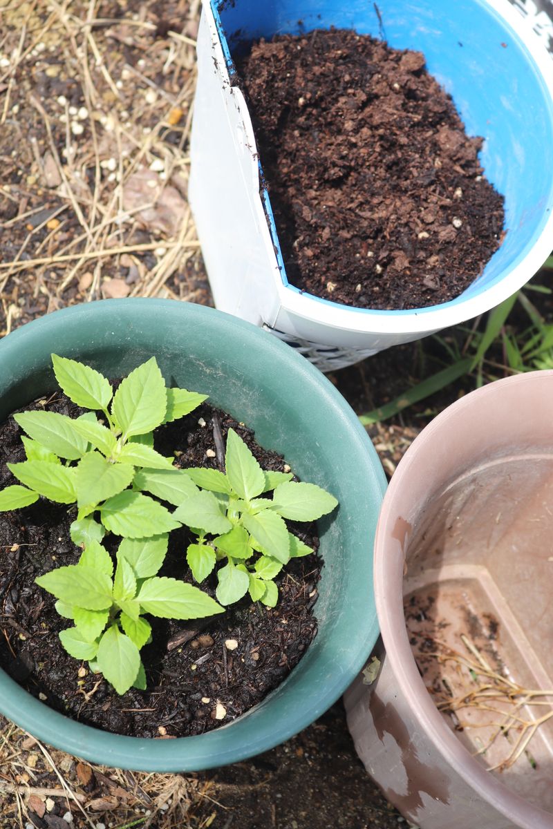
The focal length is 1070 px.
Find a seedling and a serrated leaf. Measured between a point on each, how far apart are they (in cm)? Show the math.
Seedling: at (120, 606), depth ≈ 56.9 cm
Serrated leaf: at (175, 599), depth ≈ 56.5 cm
Difference across the image ≈ 3.0 cm
Depth difference = 56.9 - 56.5 = 0.4 cm
Total distance = √(difference across the image² + depth difference²) = √(3.0² + 0.4²) = 3.0 cm
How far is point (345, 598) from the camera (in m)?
0.607
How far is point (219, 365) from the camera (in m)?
0.637
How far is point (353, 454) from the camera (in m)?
0.614
